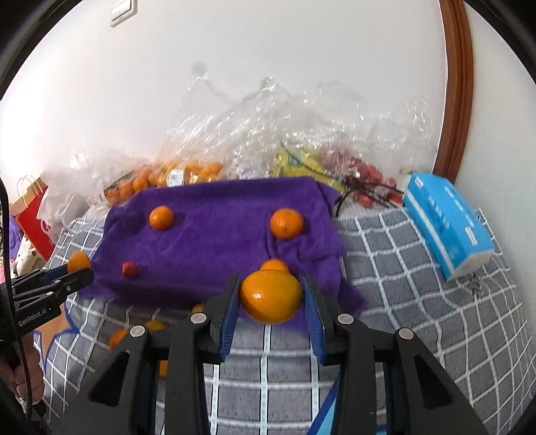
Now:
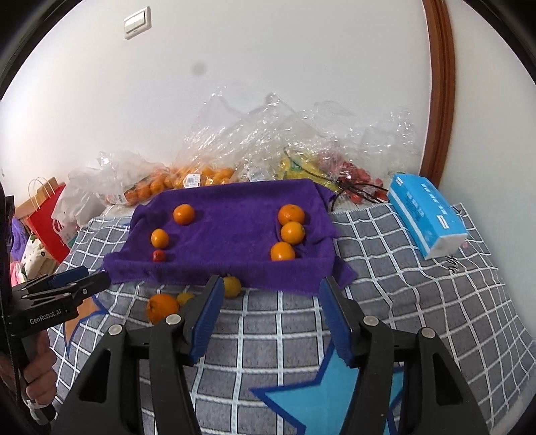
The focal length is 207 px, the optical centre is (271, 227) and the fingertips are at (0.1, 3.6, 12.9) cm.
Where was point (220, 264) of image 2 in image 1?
[199, 282]
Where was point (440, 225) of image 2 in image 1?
[469, 240]
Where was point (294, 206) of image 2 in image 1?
[291, 212]
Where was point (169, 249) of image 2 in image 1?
[143, 259]
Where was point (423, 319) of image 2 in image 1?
[443, 360]
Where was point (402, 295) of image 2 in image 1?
[423, 333]
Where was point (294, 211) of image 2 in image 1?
[291, 218]
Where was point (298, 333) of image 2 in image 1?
[288, 383]
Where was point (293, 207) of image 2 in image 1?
[289, 213]
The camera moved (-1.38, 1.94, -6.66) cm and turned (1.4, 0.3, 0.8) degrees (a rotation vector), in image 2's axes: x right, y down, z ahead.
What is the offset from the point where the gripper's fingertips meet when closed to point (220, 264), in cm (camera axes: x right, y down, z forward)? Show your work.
In image 1: (199, 282)
Lens distortion: too large to triangulate
Depth ≈ 24.7 cm
Right of the camera ≈ -6.3 cm
Down from the camera ≈ 4.5 cm
From the fingertips = (right, down, depth) − fingertips = (-6.3, 4.5, 24.7) − (0.1, 3.6, 12.9) = (-6.4, 0.9, 11.8) cm
Between the fingers? no
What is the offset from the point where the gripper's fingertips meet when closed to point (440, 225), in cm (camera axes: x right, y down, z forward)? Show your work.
In image 1: (469, 240)
Lens distortion: too large to triangulate
Depth ≈ 22.6 cm
Right of the camera ≈ 24.5 cm
Down from the camera ≈ -0.4 cm
From the fingertips = (right, down, depth) − fingertips = (24.5, -0.4, 22.6) − (0.1, 3.6, 12.9) = (24.4, -4.0, 9.7) cm
Between the fingers? no
